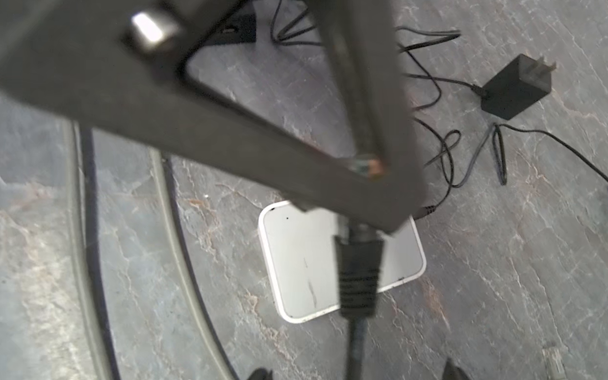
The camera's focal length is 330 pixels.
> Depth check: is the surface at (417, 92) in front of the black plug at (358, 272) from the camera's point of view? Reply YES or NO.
NO
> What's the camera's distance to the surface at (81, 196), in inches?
8.5 in
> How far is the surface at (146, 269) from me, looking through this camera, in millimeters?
212 mm
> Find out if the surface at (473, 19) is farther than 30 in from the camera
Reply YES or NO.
NO
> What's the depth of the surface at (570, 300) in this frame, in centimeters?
25.5 cm
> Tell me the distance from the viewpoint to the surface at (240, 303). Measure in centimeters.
21.5 cm
